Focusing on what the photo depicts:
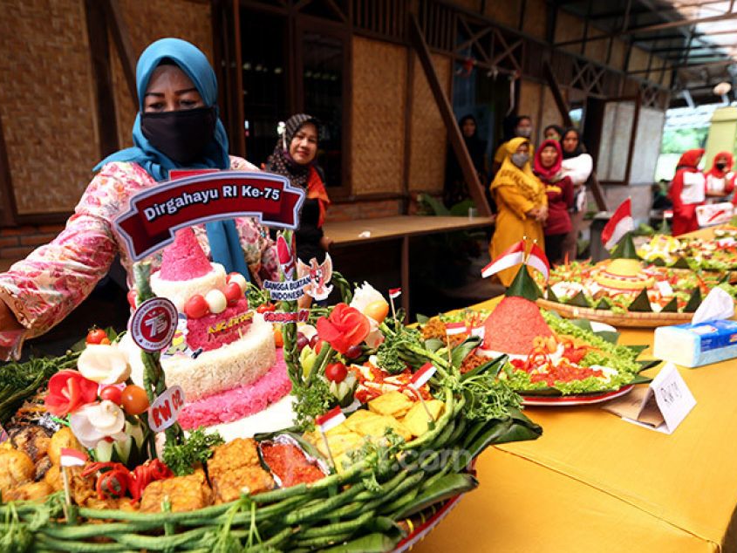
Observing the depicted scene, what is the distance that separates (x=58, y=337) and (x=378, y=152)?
373 cm

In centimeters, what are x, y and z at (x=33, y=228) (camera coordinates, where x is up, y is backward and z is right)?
(34, -315, -238)

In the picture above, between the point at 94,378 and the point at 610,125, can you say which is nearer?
the point at 94,378

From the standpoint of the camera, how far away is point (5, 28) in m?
2.81

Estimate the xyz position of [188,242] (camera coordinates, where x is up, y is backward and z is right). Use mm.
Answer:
(72, -963, -383)

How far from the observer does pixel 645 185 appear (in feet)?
41.0

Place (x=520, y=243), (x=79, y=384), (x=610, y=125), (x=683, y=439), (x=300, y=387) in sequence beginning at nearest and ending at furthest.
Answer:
(x=79, y=384) → (x=300, y=387) → (x=683, y=439) → (x=520, y=243) → (x=610, y=125)

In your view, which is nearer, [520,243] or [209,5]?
[520,243]

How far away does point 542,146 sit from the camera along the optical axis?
15.6ft

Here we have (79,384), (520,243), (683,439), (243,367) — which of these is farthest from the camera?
(520,243)

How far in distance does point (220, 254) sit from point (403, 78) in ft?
15.4

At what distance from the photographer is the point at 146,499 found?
592 millimetres

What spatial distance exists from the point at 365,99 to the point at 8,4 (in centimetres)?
319

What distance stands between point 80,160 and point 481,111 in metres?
5.41

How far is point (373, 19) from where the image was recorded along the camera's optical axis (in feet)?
16.2

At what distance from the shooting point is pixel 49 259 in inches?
38.9

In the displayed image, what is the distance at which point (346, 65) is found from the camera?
4.71 meters

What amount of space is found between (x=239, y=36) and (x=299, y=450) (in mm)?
3694

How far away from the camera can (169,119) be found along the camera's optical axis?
130 centimetres

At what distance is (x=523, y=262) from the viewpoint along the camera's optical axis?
1441mm

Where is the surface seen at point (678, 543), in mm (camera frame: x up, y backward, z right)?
(-483, -860, 558)

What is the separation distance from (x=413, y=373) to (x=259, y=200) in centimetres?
50

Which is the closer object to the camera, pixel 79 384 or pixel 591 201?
pixel 79 384
